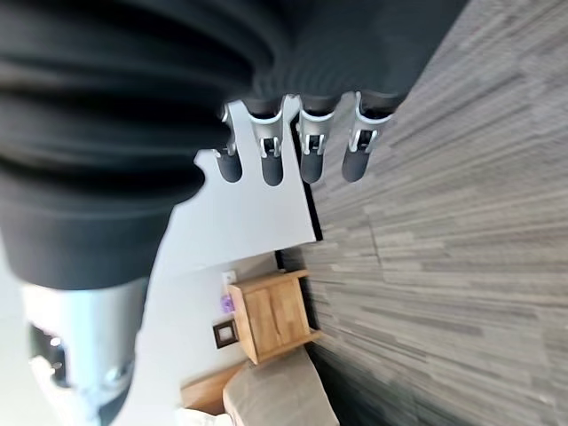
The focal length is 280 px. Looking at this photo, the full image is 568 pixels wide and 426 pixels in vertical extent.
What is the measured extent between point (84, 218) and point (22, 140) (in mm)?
31

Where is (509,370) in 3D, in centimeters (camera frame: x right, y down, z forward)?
(59.9, 35.9, 69.5)

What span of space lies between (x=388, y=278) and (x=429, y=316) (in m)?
0.174

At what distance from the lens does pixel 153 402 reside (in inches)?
55.67

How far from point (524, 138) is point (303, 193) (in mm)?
819

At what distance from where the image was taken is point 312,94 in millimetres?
90

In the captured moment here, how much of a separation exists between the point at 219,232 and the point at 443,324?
0.825 m

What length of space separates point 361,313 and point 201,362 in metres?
0.909

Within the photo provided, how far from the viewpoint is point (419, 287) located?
0.890m

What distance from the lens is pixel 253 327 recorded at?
1.348 m

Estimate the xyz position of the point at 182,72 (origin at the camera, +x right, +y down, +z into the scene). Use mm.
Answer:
(-19, -34, 62)

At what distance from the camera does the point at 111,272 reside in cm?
12.4

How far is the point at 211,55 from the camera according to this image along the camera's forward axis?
0.206ft

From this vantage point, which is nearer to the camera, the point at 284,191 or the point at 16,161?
the point at 16,161

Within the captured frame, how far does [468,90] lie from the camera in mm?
670

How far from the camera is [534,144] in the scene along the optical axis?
0.576m

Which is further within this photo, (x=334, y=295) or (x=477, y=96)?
(x=334, y=295)

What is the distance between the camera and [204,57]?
6.2 cm

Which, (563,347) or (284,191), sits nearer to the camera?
(563,347)

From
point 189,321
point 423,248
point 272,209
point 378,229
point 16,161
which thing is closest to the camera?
point 16,161

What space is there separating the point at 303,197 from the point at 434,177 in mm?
609

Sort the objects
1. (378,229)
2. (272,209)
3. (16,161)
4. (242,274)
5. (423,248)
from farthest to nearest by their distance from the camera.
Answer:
(242,274) > (272,209) > (378,229) > (423,248) > (16,161)

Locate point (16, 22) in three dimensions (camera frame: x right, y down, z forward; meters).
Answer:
(-0.047, -0.038, 0.050)
